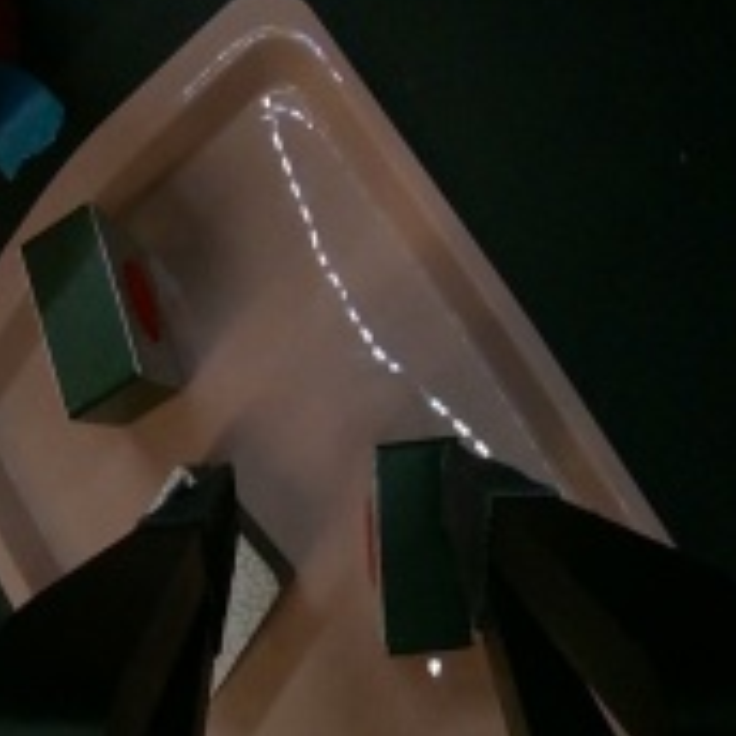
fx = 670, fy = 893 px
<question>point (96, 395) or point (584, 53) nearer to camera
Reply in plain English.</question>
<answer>Point (96, 395) and point (584, 53) differ in depth, and the closer of them is point (96, 395).</answer>
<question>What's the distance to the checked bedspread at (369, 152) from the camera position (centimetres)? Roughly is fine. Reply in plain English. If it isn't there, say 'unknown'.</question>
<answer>unknown</answer>
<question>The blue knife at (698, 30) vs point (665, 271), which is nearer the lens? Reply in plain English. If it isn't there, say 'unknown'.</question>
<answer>unknown</answer>
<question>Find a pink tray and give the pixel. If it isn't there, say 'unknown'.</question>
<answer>(271, 335)</answer>
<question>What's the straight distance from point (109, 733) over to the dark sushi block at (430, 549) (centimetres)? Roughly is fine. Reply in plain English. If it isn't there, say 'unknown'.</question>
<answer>The dark sushi block at (430, 549) lies at a distance from point (109, 733) of about 9 cm.</answer>
